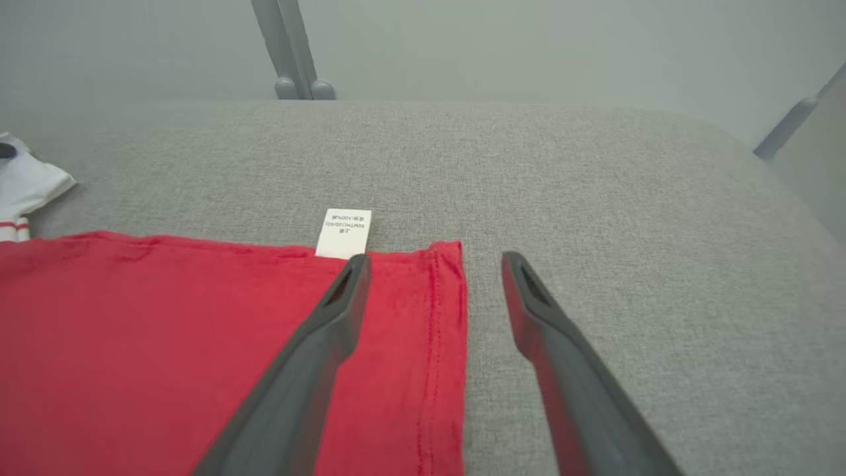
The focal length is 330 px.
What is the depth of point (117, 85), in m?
0.59
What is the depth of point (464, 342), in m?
0.16
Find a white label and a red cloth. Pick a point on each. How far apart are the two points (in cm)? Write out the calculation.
White label: at (344, 232), depth ~ 18.6 cm
Red cloth: at (166, 344), depth ~ 15.3 cm
Offset across the image ~ 9.5 cm
Depth offset = 18.6 - 15.3 = 3.3 cm
Distance = sqrt(offset across the image**2 + depth offset**2) = sqrt(9.5**2 + 3.3**2) = 10.1 cm
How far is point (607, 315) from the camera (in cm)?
17.3
